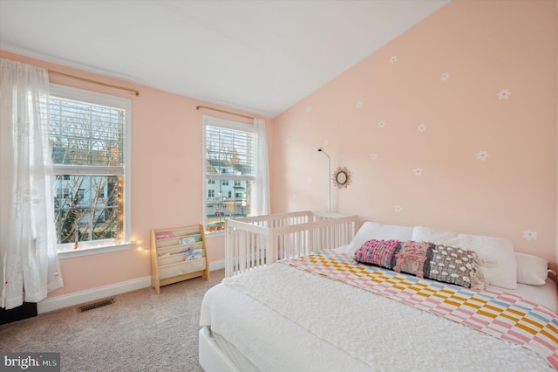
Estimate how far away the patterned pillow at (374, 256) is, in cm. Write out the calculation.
Opposite edges: (353, 254), (396, 254)
Real span ≈ 32.9 cm
Span in pixels = 396 - 353 = 43 px
Focal length ≈ 250 px
Distance = focal length × real span / span in pixels = 250 × 32.9 / 43 = 191.3 cm
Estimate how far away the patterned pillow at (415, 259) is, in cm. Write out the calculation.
Opposite edges: (425, 241), (417, 277)
Real span ≈ 25.7 cm
Span in pixels = √((425 - 417)² + (277 - 241)²) = 37 px
Distance = focal length × real span / span in pixels = 250 × 25.7 / 37 = 173.6 cm
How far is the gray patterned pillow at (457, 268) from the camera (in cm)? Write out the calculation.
Opposite edges: (423, 267), (485, 281)
Real span ≈ 40.5 cm
Span in pixels = √((485 - 423)² + (281 - 267)²) = 64 px
Distance = focal length × real span / span in pixels = 250 × 40.5 / 64 = 158.2 cm
